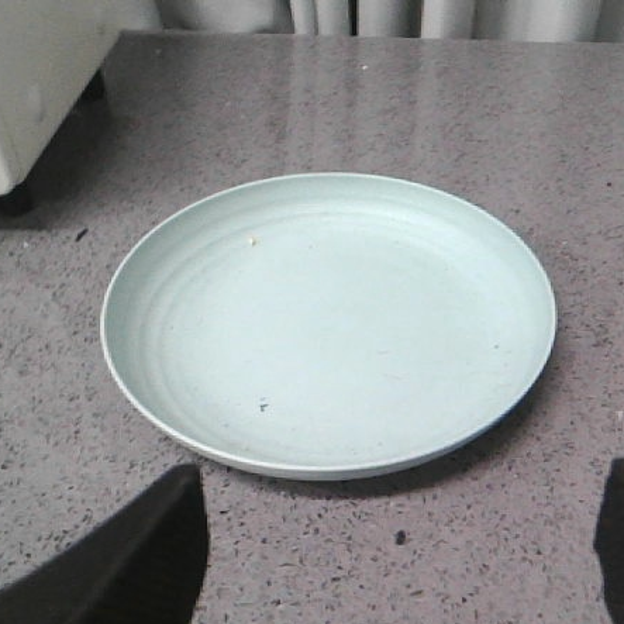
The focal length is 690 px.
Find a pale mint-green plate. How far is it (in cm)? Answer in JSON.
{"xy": [312, 324], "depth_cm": 33.5}
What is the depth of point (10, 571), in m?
0.240
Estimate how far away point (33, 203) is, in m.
0.405
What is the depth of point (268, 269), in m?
0.363
